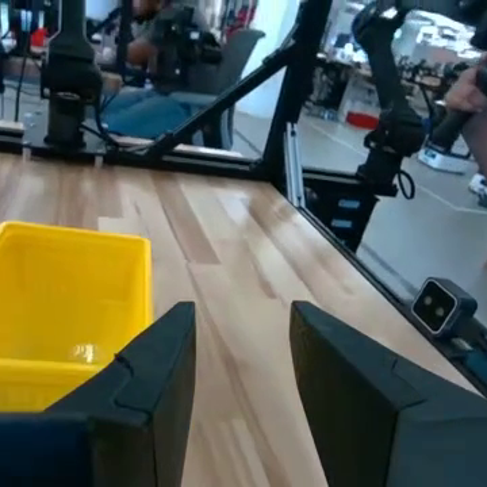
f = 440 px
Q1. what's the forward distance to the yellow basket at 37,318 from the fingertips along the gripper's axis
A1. Roughly 0.199 meters.

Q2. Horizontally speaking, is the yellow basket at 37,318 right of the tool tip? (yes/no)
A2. No.

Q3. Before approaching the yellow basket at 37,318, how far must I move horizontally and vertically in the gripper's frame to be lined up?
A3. Left by 0.142 meters / down by 0.110 meters.

